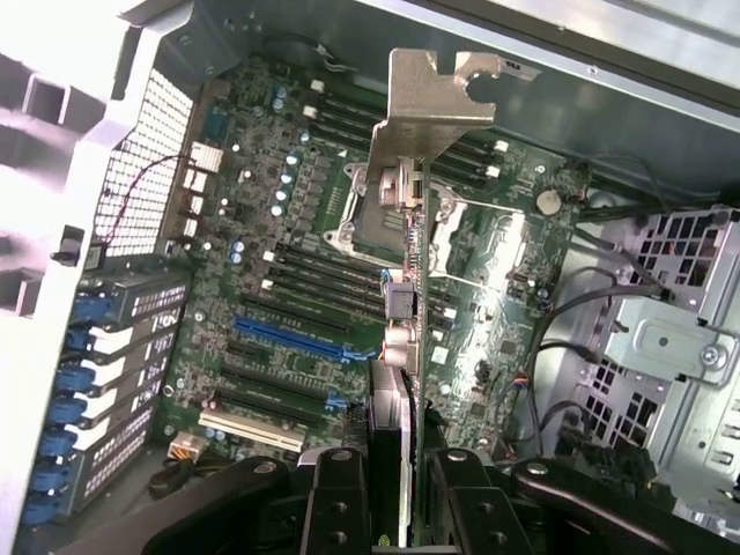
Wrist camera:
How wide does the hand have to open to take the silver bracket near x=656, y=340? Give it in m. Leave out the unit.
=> 0.047
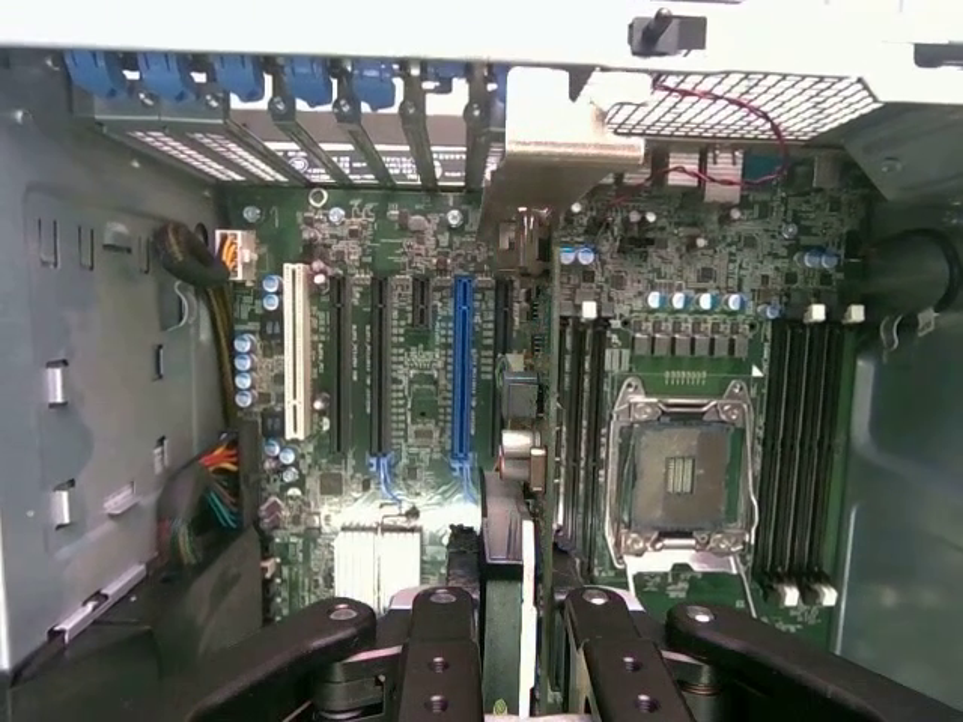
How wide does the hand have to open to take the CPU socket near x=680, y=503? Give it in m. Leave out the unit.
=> 0.077
